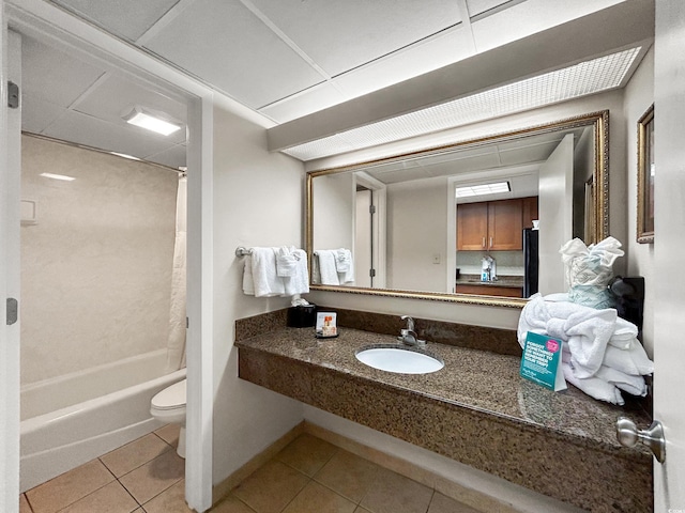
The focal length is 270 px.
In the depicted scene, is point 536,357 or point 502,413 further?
point 536,357

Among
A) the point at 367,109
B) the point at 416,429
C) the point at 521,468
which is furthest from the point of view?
the point at 367,109

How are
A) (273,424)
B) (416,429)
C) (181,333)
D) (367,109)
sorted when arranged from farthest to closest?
1. (181,333)
2. (273,424)
3. (367,109)
4. (416,429)

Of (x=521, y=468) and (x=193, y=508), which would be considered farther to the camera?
(x=193, y=508)

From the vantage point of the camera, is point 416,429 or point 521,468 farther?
point 416,429

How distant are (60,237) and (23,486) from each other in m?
1.57

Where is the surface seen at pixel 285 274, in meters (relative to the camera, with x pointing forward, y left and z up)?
(1.62, 0.34, -0.10)

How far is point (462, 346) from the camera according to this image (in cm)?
140

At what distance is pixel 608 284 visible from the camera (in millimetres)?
977

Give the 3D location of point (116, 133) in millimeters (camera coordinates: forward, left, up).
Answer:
(1827, 1516, 828)

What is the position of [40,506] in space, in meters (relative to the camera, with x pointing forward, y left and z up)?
(1.37, 1.51, -1.25)

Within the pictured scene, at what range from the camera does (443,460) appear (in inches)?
58.1

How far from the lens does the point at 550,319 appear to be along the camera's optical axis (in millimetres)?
989

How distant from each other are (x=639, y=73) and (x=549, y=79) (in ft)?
0.85

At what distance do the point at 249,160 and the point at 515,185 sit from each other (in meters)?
1.43

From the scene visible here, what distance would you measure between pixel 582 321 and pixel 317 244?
4.82 feet

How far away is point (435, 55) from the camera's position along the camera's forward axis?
1141 millimetres

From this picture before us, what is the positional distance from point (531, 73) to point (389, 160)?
77 cm

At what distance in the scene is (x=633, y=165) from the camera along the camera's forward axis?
3.28 feet

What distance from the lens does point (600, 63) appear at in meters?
0.95

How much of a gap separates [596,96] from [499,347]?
3.79 feet

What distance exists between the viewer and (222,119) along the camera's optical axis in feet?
4.78

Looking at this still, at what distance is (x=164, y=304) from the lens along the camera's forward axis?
2.69 metres
